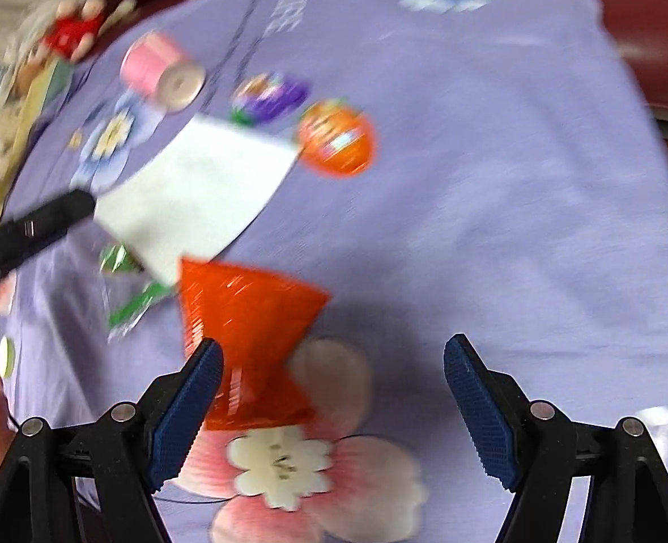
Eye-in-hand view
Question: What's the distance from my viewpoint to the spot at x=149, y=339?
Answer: 8.6 inches

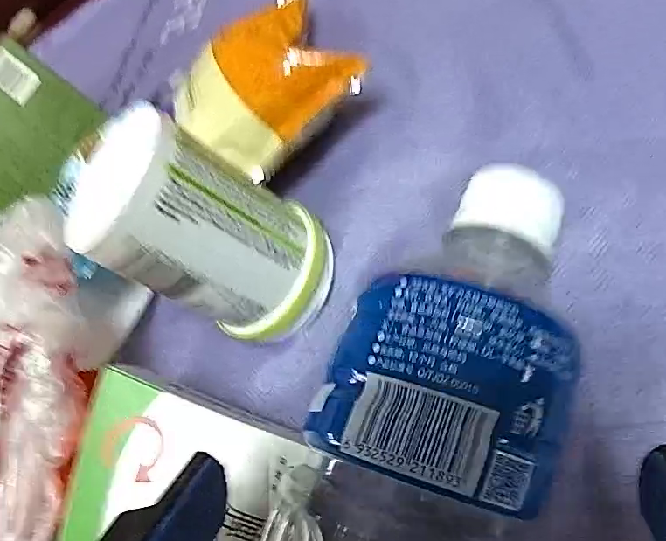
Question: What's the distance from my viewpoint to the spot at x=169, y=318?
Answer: 9.2 inches

